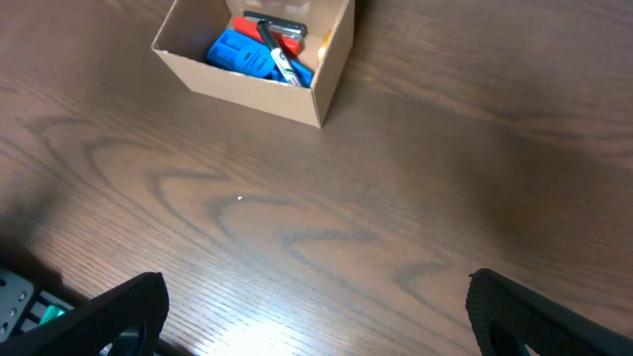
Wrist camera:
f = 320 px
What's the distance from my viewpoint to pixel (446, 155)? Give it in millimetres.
388 millimetres.
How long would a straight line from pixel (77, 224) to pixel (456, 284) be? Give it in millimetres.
473 millimetres.
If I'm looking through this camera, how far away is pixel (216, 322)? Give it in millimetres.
367 millimetres.
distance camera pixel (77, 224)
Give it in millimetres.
415 millimetres.
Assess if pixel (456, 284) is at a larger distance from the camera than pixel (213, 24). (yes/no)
No.
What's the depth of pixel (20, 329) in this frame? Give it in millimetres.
361 millimetres.
